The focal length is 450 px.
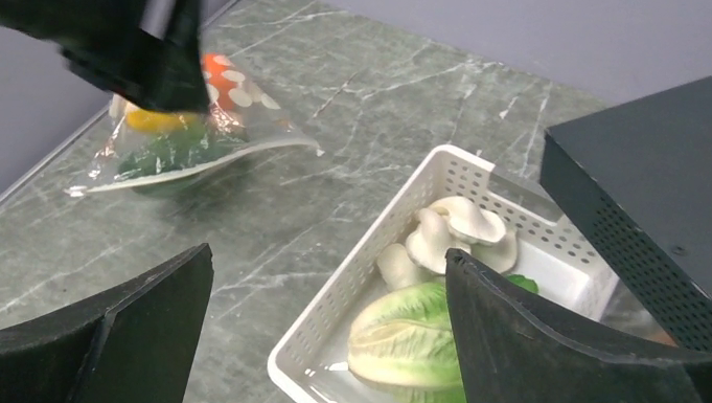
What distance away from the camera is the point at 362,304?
0.486 meters

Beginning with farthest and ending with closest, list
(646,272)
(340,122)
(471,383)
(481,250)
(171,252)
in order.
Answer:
(340,122), (171,252), (481,250), (646,272), (471,383)

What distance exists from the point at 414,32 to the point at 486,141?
0.794ft

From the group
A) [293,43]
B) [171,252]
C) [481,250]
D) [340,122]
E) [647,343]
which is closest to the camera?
[647,343]

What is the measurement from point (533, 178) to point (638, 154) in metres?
0.326

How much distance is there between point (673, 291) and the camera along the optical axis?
203 mm

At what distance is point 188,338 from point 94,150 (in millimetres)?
622

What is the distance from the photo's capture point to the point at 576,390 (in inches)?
2.59

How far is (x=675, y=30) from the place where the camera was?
1.698ft

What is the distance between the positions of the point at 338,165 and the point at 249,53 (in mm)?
278

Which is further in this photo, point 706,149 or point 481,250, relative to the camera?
point 481,250

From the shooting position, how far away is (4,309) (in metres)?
0.518

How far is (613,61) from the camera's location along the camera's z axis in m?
0.584

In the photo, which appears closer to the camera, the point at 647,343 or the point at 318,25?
the point at 647,343

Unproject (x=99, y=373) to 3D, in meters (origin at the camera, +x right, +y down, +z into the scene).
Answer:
(-0.047, 0.031, 0.081)

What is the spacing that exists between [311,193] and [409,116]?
0.177 metres

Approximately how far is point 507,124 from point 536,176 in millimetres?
90

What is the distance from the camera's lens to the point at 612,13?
541mm

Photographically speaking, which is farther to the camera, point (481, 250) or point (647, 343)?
point (481, 250)

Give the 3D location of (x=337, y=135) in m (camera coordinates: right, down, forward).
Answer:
(-0.026, -0.090, 0.620)

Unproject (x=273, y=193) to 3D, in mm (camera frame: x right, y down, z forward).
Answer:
(-106, -11, 578)

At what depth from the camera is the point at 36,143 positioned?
66.2 cm

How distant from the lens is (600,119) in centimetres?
26.6
